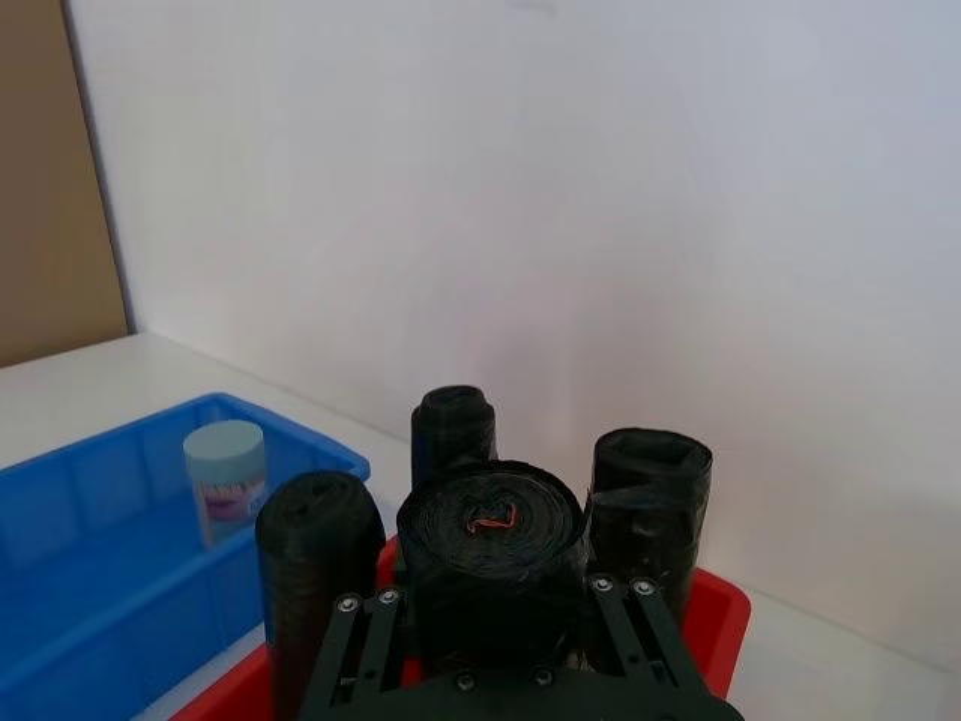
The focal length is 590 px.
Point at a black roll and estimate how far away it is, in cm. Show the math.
Location: (491, 532)
Endpoints: (407, 570), (585, 557)
Apparent size = √((585 − 407)² + (570 − 557)²) = 178 px
Actual size ≈ 4.0 cm
Distance = focal length × actual size / apparent size = 590 × 4.0 / 178 = 13.3 cm
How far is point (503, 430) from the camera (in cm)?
48.5
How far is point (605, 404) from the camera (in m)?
0.423
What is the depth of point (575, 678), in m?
0.110
